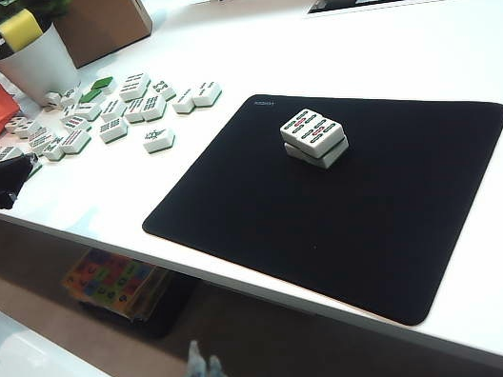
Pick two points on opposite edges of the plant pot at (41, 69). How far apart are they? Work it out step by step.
Physical size ~ 13.0 cm
Edge pixels: (17, 85), (68, 53)
Size in pixels = sqrt((68 - 17)**2 + (85 - 53)**2) = 60 px
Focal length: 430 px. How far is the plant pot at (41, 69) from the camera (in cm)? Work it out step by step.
Distance = focal length * physical size / size in pixels = 430 * 13.0 / 60 = 93.2 cm
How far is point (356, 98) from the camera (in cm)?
58.9
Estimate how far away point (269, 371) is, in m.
1.143
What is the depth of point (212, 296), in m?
1.381
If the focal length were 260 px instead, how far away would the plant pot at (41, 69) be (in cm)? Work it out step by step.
Distance = focal length * physical size / size in pixels = 260 * 13.0 / 60 = 56.3 cm
